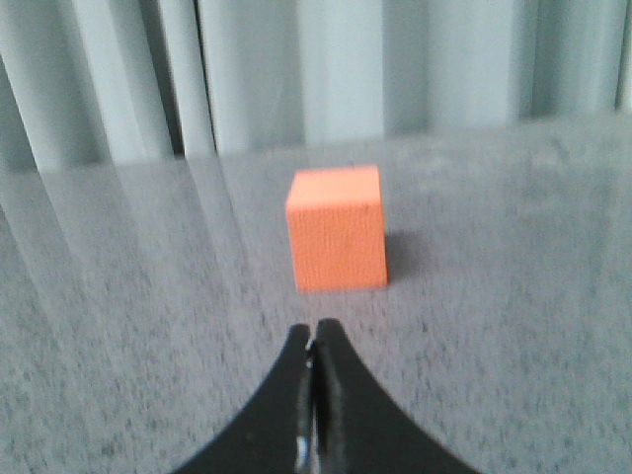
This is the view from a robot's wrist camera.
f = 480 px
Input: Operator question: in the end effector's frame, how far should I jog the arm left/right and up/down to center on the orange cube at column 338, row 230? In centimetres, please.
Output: 1.1 cm right, 3.8 cm down
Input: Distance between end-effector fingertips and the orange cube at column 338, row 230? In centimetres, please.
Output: 18.7 cm
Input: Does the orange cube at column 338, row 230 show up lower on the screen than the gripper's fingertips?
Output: no
